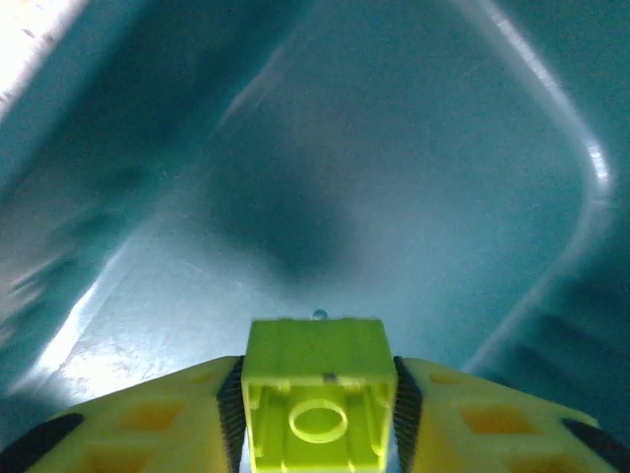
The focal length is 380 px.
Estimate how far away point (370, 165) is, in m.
0.122
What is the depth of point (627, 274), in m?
0.135
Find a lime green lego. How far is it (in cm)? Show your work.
Pixel: (318, 378)
Edge pixels: (243, 395), (394, 395)
Span in the image = 394 - 243 = 151 px
Real span ≈ 3.2 cm
Depth = focal length * real span / span in the image = 380 * 3.2 / 151 = 8.1 cm
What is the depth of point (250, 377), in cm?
8.0
